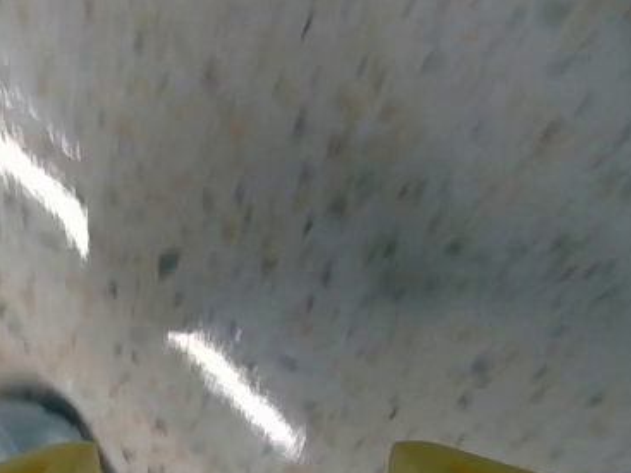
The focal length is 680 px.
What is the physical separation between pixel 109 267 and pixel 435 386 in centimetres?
6.2

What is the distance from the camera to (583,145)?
111 millimetres

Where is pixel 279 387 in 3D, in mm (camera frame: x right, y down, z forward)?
(-7, 28, 123)

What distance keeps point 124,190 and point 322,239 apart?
0.112ft

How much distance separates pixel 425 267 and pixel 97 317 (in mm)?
58

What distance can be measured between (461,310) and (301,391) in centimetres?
3.2

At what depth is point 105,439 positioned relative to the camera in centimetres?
12.5

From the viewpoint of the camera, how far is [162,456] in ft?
0.42

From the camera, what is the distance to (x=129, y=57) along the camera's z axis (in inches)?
4.03

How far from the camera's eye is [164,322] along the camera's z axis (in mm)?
118

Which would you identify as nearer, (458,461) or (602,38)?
(458,461)

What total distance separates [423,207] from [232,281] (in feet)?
0.11

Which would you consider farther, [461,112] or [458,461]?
[461,112]

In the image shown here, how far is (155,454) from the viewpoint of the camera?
127 mm

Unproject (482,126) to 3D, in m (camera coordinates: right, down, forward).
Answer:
(0.026, -0.017, 0.109)

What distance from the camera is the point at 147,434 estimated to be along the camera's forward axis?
12.5cm

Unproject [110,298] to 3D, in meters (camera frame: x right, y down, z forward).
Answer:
(-0.036, 0.011, 0.116)

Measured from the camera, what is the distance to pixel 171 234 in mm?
112

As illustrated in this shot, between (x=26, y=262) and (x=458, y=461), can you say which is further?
(x=26, y=262)

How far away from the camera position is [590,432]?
12.9 centimetres

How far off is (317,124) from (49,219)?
0.05 meters
